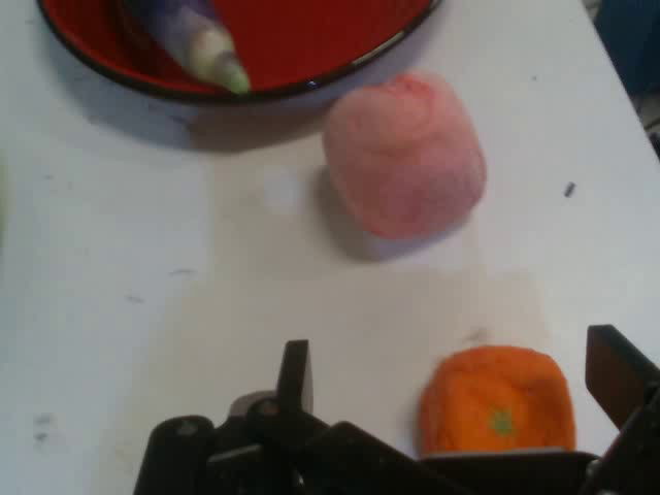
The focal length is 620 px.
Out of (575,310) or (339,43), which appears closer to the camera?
(575,310)

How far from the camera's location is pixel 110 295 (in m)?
0.299

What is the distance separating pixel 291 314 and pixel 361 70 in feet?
0.414

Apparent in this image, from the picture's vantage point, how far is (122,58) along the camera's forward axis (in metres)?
0.342

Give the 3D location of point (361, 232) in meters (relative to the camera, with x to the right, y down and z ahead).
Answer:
(0.015, -0.007, 0.301)

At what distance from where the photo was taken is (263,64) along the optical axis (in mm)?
343

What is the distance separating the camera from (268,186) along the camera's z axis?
31.6cm

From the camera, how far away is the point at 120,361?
286mm

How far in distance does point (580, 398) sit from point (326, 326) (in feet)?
0.365

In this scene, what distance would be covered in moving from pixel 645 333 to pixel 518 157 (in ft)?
0.328

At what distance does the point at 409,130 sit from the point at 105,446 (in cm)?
18.6

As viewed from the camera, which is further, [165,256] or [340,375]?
[165,256]

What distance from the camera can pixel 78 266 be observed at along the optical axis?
0.307m

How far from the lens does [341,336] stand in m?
0.281

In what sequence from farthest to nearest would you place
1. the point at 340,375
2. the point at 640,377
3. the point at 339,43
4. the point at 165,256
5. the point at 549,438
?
1. the point at 339,43
2. the point at 165,256
3. the point at 340,375
4. the point at 549,438
5. the point at 640,377

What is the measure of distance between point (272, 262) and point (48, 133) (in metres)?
0.149

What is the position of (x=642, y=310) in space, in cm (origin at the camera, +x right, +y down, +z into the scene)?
(13.6, 2.8, 27.4)

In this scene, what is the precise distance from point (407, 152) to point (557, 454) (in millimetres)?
160

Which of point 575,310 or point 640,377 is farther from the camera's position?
point 575,310

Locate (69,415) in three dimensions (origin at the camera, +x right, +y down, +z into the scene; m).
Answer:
(-0.115, 0.074, 0.278)

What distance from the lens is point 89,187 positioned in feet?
1.065

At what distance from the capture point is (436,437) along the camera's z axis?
0.239 metres

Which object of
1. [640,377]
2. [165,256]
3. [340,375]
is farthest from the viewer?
[165,256]
